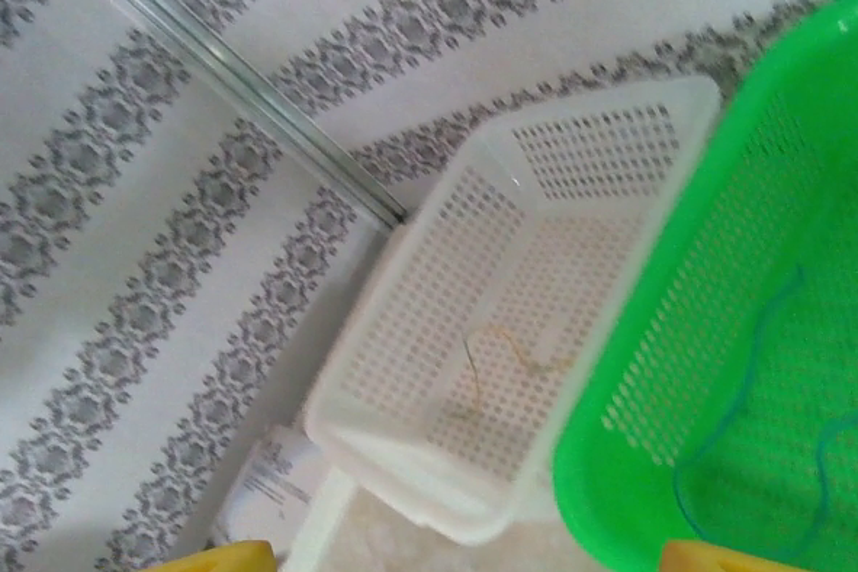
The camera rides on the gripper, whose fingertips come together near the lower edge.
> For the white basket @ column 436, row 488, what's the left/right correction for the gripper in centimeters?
left: 1.9 cm
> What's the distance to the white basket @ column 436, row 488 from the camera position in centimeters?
39.7 cm
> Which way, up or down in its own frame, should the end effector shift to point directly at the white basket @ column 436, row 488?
down
